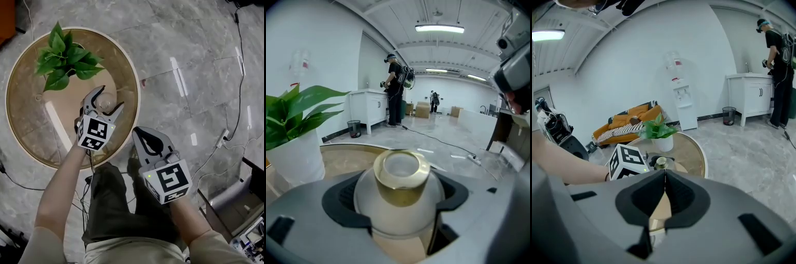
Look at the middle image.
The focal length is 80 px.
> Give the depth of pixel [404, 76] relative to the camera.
1.47 m
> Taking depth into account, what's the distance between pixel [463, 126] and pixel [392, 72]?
2.86 m
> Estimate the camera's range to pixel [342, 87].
1.17 m
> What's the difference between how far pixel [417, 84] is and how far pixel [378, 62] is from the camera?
3.04 m
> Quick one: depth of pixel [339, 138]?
1.26 m
